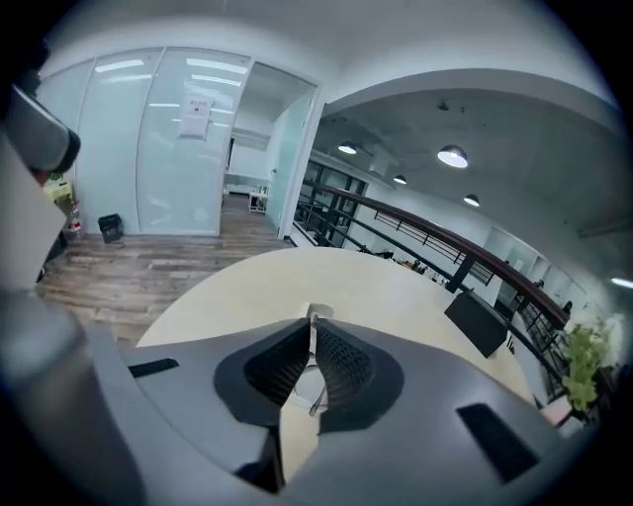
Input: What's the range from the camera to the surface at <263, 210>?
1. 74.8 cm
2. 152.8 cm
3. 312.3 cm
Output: 3.
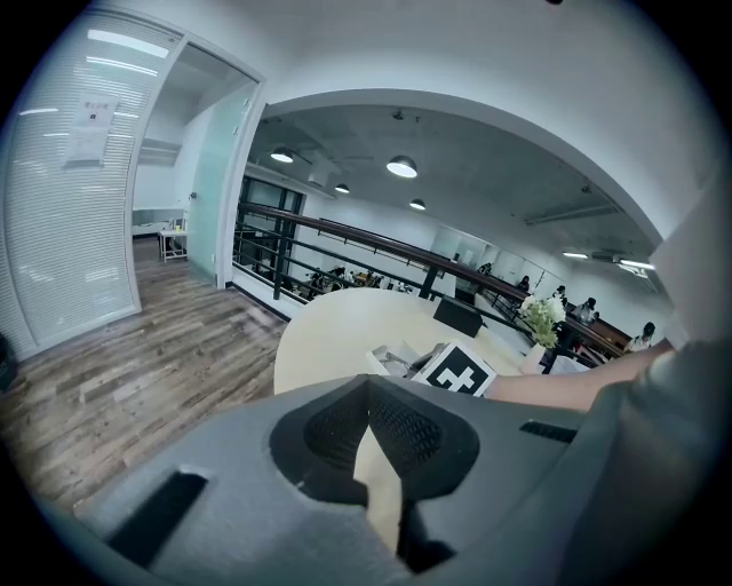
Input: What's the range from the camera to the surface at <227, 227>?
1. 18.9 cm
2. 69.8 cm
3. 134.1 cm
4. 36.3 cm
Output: 3.
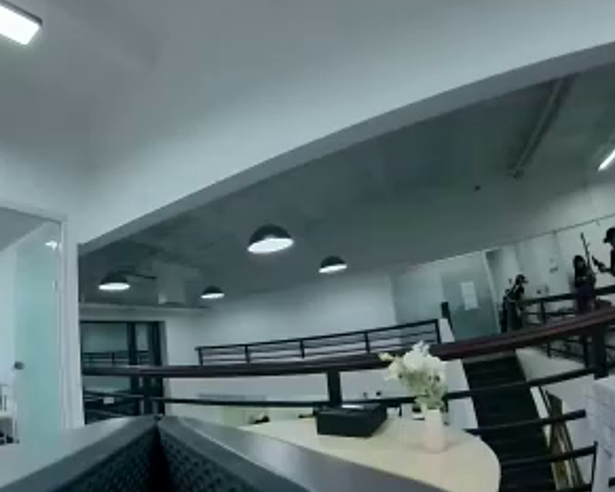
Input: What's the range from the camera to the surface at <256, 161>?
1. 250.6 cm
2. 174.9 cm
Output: 2.
